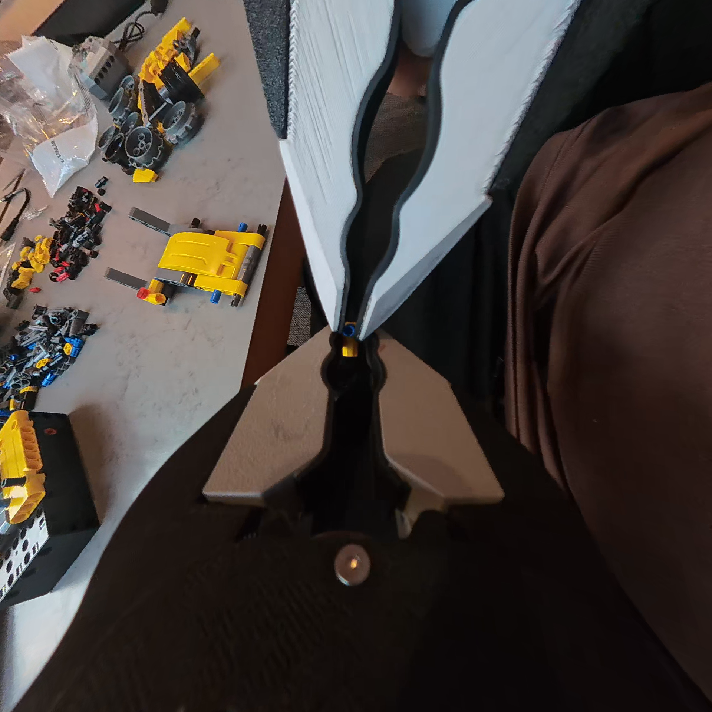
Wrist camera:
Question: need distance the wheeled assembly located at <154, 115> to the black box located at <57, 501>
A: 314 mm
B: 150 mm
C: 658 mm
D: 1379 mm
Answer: A: 314 mm

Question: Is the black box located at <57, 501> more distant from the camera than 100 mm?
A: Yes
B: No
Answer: A: Yes

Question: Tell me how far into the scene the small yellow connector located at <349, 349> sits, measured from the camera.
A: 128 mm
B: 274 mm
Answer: A: 128 mm

